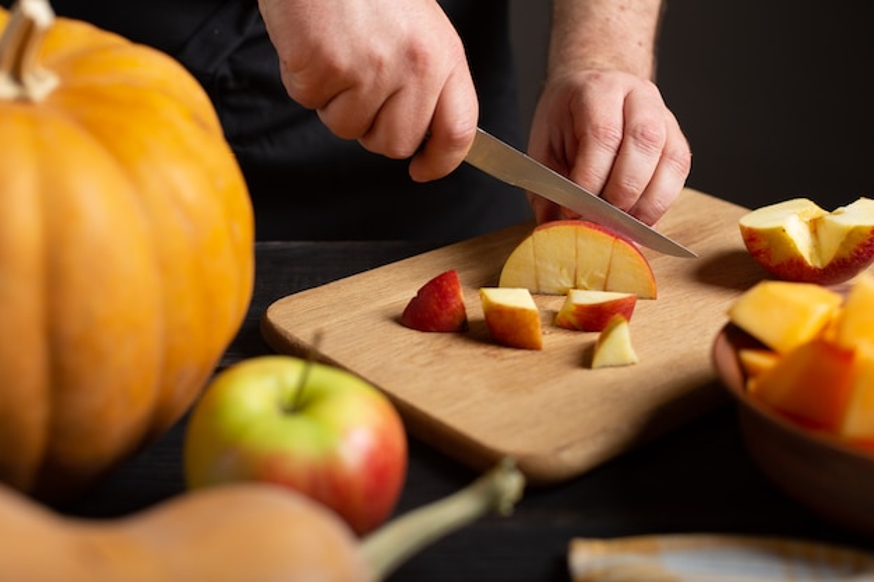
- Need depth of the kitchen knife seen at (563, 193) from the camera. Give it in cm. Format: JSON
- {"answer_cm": 98.2}
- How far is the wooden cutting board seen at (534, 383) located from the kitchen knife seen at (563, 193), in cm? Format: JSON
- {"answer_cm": 17.0}
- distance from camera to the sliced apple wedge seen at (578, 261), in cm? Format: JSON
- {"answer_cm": 95.7}
